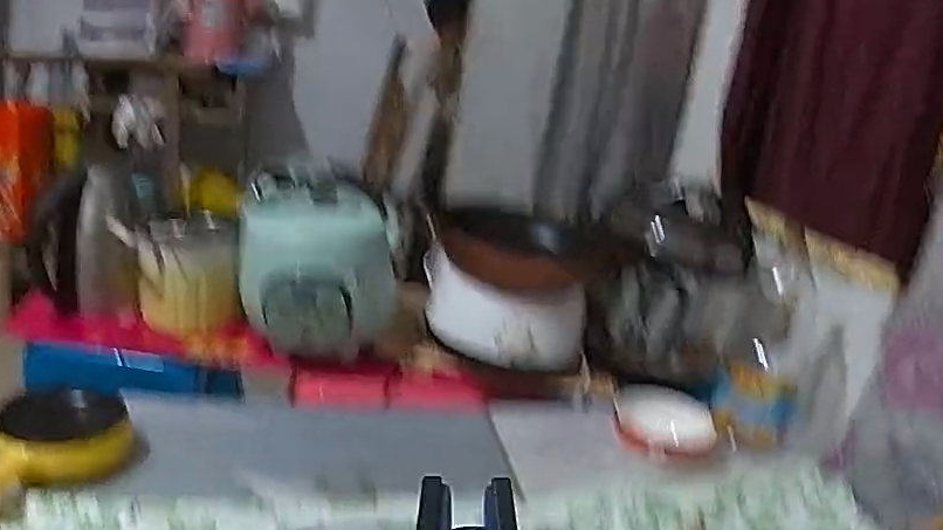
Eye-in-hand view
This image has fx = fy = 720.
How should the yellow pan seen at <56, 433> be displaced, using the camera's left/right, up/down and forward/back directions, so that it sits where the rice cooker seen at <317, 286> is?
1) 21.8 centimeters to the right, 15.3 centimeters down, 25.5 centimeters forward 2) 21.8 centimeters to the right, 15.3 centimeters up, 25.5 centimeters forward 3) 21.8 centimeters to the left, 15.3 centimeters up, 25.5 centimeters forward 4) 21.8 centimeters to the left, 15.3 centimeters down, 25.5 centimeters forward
2
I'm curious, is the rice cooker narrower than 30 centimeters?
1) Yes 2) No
1
